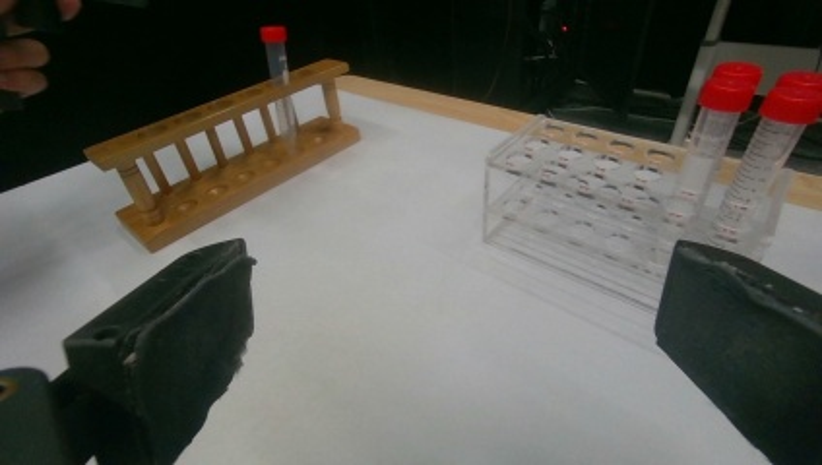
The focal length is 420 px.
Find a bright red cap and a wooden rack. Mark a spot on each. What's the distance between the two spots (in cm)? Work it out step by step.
Bright red cap: pixel (791, 105), depth ≈ 18.7 cm
Wooden rack: pixel (169, 210), depth ≈ 36.6 cm
Gap across the image ≈ 38.2 cm
Depth gap = 36.6 - 18.7 = 17.9 cm
Distance = √(gap across the image² + depth gap²) = √(38.2² + 17.9²) = 42.2 cm
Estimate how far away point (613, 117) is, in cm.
186.2
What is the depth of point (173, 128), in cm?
32.9
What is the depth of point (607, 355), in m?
0.23
